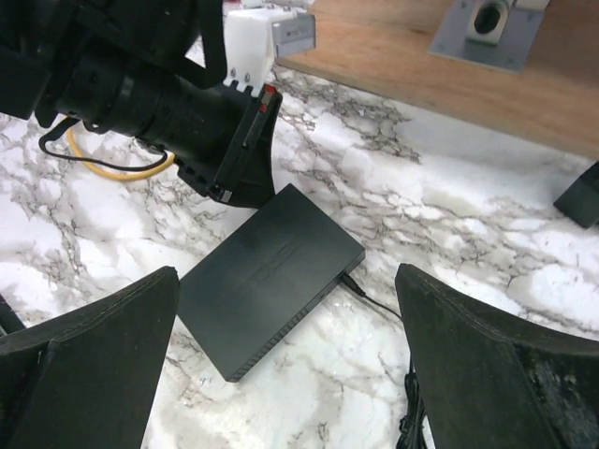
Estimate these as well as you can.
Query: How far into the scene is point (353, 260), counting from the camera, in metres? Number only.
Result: 0.315
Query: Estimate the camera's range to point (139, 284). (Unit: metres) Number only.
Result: 0.121
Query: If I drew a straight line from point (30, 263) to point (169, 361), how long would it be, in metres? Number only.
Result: 0.208
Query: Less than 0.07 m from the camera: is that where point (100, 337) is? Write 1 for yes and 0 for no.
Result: 0
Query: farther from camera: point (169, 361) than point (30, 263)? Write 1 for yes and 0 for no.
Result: 0
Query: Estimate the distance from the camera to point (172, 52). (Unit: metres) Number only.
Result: 0.202
